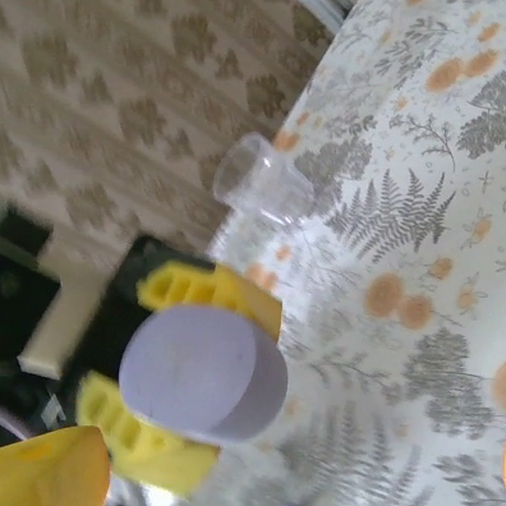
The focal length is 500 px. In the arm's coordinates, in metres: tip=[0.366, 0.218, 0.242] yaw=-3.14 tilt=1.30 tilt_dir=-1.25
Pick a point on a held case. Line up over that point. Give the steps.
Held case: at (203, 375)
Where the gripper would land: right of the image
Offset right in the image: about -0.051 m
Offset up in the image: about 0.038 m
Image right, in the arm's axes = (cos(yaw), sin(yaw)) = (cos(-3.14), sin(-3.14)) = (-1.000, -0.002)
Image up, in the arm's axes = (-sin(yaw), cos(yaw)) = (0.002, -1.000)
Move = offset right * image right + offset up * image up = -0.051 * (-1.000, -0.002) + 0.038 * (0.002, -1.000) = (0.051, -0.038) m
New position = tip + move = (0.366, 0.218) + (0.051, -0.038) = (0.417, 0.180) m
Length of the move = sqrt(0.051^2 + (-0.038)^2) = 0.064 m
Lined up before moving (within 0.02 m)? 0.064 >= 0.02, so no
